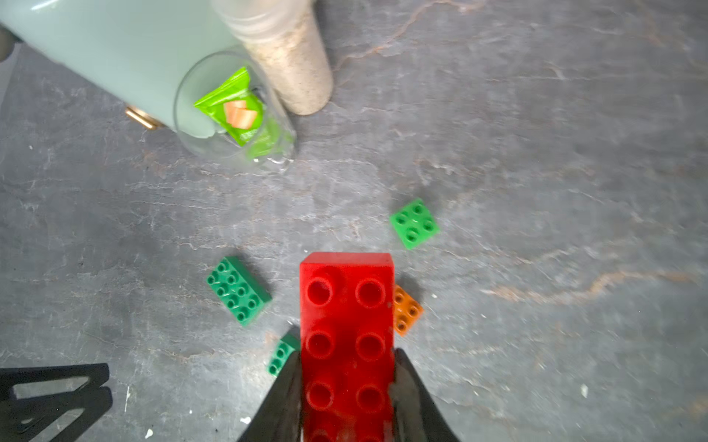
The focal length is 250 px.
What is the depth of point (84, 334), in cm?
29.7
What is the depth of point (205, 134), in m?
0.223
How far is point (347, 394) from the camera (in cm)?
7.9
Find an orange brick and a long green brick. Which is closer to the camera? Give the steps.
Orange brick: at (409, 310), depth ≈ 22.6 cm
Long green brick: at (232, 281), depth ≈ 25.4 cm
Compare the depths: 22.6 < 25.4
Closer to the camera: orange brick
